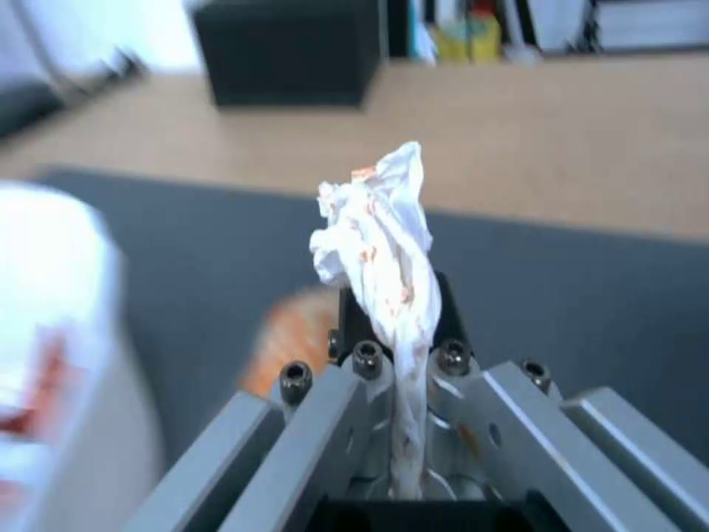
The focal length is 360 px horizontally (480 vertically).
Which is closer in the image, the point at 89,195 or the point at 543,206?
the point at 543,206

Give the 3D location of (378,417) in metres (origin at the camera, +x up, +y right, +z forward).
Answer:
(-0.029, 0.006, 0.091)

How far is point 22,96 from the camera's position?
485 millimetres

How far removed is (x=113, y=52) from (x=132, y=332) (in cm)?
54.5

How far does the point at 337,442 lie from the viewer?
0.235 ft

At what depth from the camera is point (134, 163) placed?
14.96 inches

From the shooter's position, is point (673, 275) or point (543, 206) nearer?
point (673, 275)

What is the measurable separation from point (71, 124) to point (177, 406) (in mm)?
421

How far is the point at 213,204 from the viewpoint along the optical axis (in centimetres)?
31.7

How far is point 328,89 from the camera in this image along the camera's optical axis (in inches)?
16.31

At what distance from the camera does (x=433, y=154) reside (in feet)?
1.069

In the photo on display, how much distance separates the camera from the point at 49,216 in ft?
0.626

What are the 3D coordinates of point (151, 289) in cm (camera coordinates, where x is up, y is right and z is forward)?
(-1.1, -14.8, 25.7)

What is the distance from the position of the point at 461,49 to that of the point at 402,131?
1.488ft

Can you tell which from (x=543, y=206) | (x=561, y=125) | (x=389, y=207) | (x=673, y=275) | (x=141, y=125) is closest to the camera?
(x=389, y=207)

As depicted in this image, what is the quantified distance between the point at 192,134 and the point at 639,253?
1.403 ft

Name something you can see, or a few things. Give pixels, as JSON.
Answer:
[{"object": "crumpled white tissue ball", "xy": [380, 244]}]

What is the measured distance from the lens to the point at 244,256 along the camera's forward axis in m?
0.271
